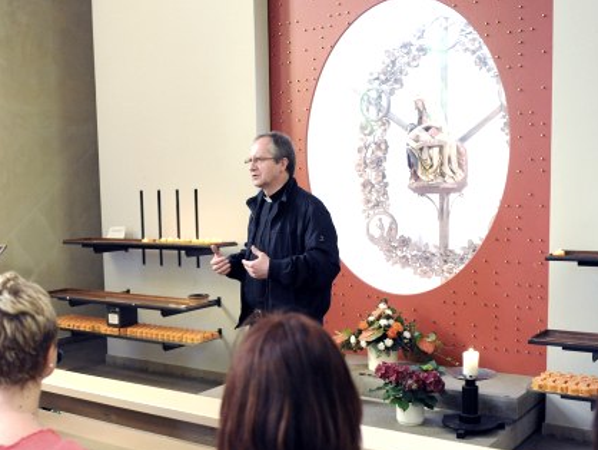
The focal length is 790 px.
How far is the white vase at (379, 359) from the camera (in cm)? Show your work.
Edge pixels: (367, 360), (397, 360)
Real span ≈ 19.8 cm
Span in the image = 397 - 367 = 30 px
Distance = focal length * real span / span in the image = 790 * 19.8 / 30 = 521.4 cm
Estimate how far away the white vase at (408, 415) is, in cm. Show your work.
Edge pixels: (395, 415), (425, 415)
Real span ≈ 17.1 cm
Span in the image = 425 - 395 = 30 px
Distance = focal length * real span / span in the image = 790 * 17.1 / 30 = 450.3 cm
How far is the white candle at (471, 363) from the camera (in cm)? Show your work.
Edge pixels: (471, 347), (470, 378)
Real span ≈ 17.0 cm
Span in the image = sqrt((471 - 470)^2 + (378 - 347)^2) = 31 px
Distance = focal length * real span / span in the image = 790 * 17.0 / 31 = 433.2 cm
